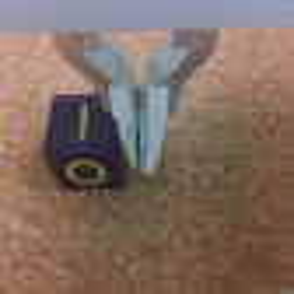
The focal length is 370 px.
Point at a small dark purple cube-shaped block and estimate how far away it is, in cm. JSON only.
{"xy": [82, 148], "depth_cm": 16.0}
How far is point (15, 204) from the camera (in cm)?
18.7
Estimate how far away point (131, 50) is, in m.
0.247
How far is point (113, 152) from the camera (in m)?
0.160
